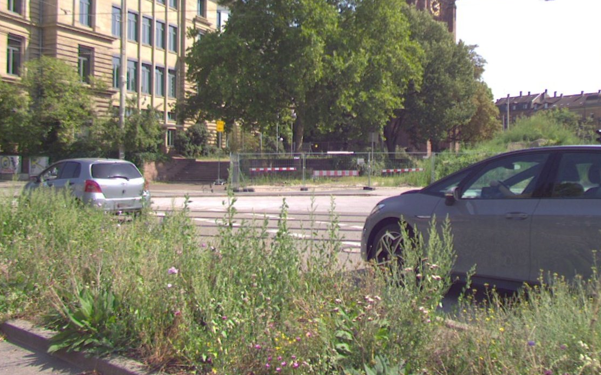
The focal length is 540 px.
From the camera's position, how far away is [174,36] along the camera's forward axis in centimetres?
5458

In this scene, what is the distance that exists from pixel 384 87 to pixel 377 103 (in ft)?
6.38

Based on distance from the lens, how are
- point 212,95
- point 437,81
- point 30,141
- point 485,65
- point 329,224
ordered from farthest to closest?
point 485,65, point 437,81, point 212,95, point 30,141, point 329,224

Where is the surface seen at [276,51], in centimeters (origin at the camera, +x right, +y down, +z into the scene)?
(-176, -983, 3958)

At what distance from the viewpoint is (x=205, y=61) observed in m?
36.2

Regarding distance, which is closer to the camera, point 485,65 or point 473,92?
point 473,92

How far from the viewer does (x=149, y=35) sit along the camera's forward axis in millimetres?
51712

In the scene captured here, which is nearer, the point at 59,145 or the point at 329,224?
the point at 329,224

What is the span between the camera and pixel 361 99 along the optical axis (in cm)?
3803

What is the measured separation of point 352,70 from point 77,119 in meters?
18.0

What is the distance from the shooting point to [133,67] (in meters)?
50.3

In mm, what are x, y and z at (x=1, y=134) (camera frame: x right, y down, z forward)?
(-19055, -3382, 35997)

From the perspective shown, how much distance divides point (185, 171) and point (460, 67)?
28.1 m

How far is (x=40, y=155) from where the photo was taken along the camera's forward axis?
3569cm

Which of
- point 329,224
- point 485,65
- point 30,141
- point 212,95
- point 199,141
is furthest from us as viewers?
point 485,65

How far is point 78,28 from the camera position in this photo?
43.2m

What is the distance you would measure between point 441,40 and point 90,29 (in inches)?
1178

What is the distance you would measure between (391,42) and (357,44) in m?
4.46

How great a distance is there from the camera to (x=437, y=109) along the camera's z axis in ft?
151

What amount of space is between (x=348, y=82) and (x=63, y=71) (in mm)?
18813

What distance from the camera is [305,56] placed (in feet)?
123

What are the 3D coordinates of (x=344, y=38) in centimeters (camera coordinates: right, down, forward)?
(318, -1048, 3811)

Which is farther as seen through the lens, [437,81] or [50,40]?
[437,81]
